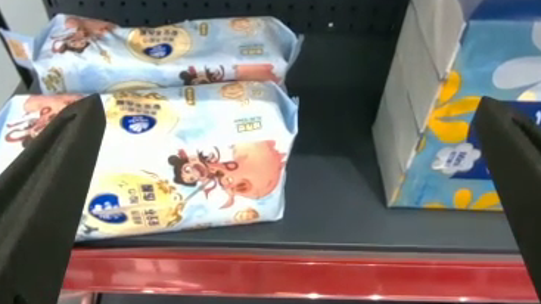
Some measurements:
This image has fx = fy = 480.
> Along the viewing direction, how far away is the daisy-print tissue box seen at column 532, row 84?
0.326 m
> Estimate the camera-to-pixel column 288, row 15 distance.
0.572 m
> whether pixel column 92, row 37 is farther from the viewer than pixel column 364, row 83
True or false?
False
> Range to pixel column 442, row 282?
0.426 m
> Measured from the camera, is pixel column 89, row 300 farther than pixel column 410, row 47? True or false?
True
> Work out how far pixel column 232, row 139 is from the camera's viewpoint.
0.342 m
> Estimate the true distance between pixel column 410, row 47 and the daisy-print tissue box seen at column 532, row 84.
0.092 m
